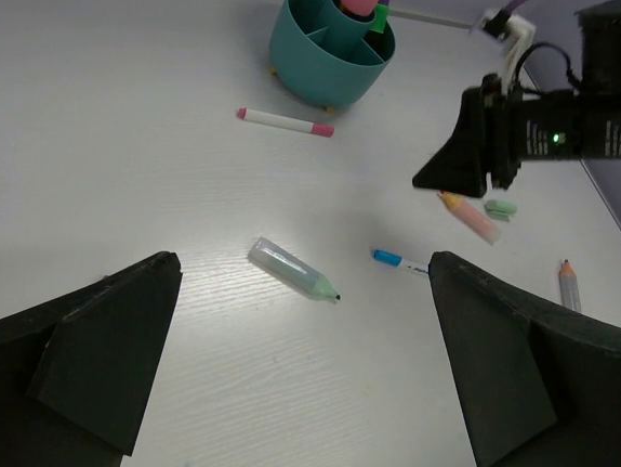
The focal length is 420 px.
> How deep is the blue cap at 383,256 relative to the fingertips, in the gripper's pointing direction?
17.9 cm
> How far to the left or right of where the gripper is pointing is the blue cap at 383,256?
7.8 cm to the right
